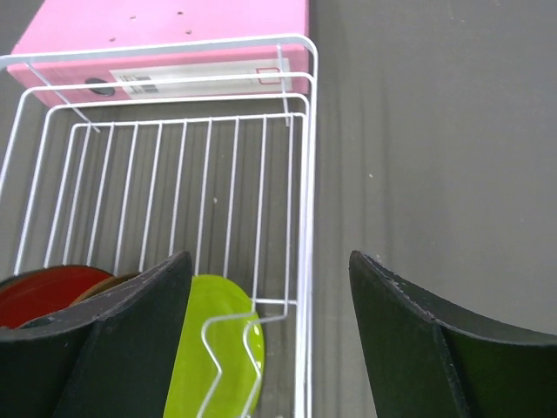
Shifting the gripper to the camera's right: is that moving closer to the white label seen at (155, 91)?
No
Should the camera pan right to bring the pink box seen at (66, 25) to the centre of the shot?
No
